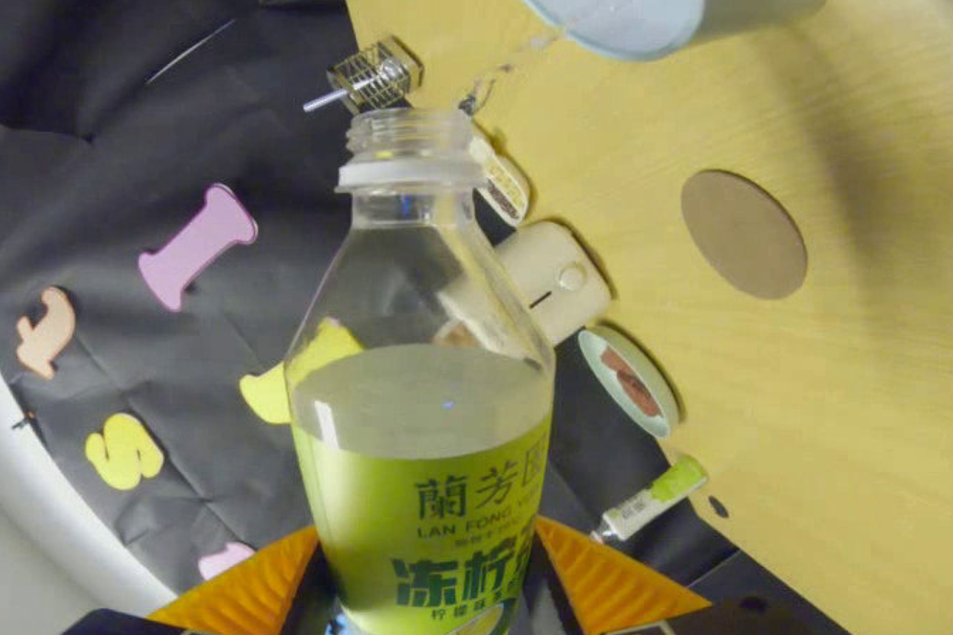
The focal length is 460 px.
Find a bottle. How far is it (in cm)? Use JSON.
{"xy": [420, 362], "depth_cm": 8.1}
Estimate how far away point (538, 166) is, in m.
0.533
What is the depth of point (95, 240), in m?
0.819
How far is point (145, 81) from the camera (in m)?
0.722
